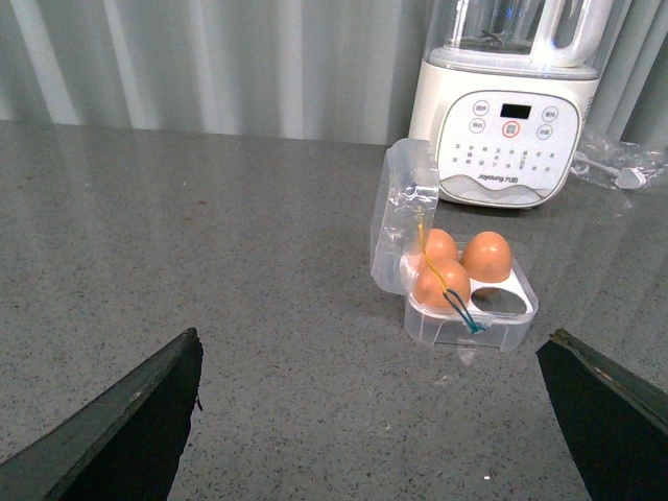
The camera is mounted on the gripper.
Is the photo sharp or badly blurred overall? Sharp and in focus
Estimate the distance from the camera to the point at (498, 426). 0.267 m
Distance between the box seen at (491, 329) and the point at (482, 383) please 0.041 m
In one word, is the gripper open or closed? Open
Say which is more distant from the camera: the point at (113, 211) or the box seen at (491, 329). The point at (113, 211)
Depth difference? the point at (244, 160) vs. the point at (482, 383). 0.370 m
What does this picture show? A gripper's black jaws reach over a dark speckled surface toward an open clear plastic carton of brown eggs, with a white kitchen appliance behind it.
